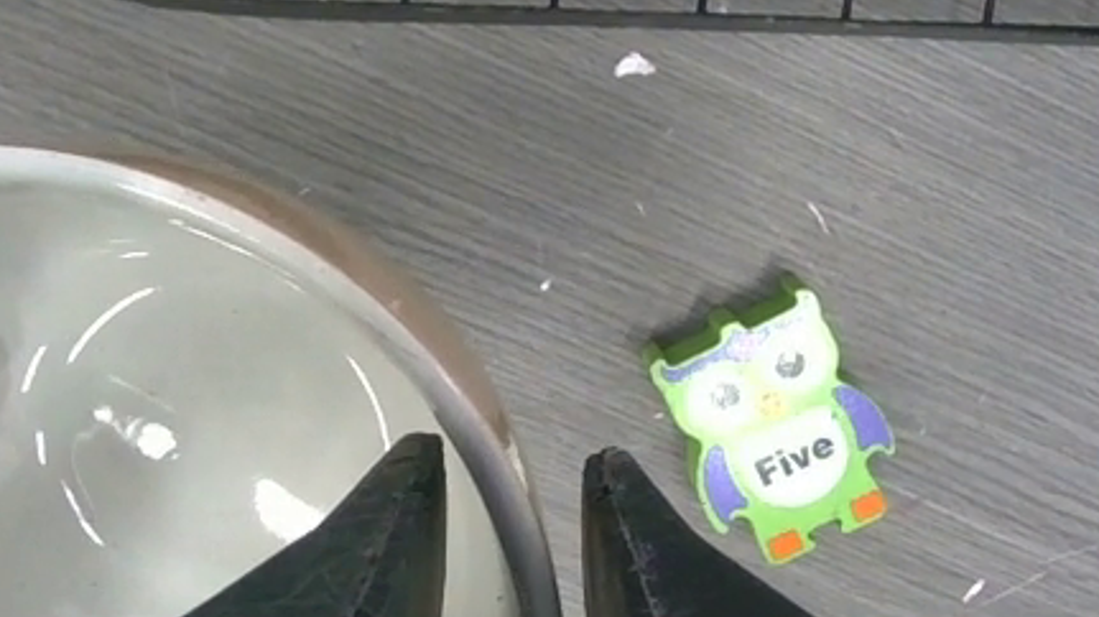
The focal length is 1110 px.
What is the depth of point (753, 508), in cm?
30.2
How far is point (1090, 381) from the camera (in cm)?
31.5
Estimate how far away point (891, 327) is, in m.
0.310
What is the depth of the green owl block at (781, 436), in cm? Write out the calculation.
Actual size ≈ 6.6 cm
Edges: (724, 312), (823, 524)
Size in pixels = sqrt((823 - 724)^2 + (524 - 312)^2) = 234 px
Depth = focal length * actual size / size in pixels = 1110 * 6.6 / 234 = 31.3 cm
